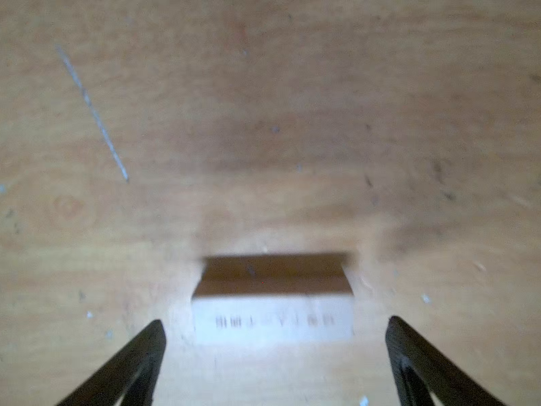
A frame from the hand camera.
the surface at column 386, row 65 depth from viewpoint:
88mm.
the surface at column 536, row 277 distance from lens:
112mm.
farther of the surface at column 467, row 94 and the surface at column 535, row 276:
The surface at column 535, row 276.
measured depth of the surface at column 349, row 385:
130mm.
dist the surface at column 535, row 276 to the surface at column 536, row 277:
1mm.
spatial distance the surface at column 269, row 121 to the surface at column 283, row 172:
21mm.
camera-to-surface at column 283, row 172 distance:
99mm.
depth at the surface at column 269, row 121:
94mm.
